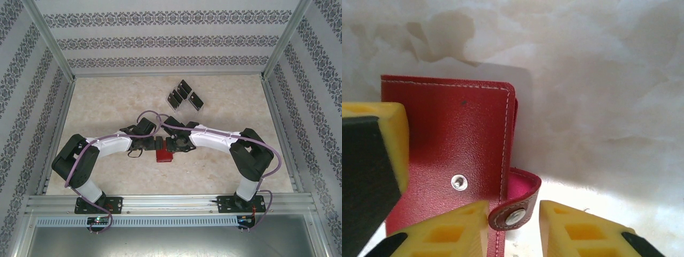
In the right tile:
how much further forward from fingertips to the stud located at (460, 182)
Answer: The stud located at (460, 182): 2 centimeters.
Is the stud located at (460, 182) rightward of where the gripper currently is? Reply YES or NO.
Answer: NO
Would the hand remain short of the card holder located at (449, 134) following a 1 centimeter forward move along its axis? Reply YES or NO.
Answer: YES
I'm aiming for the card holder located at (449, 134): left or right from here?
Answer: Looks like left.
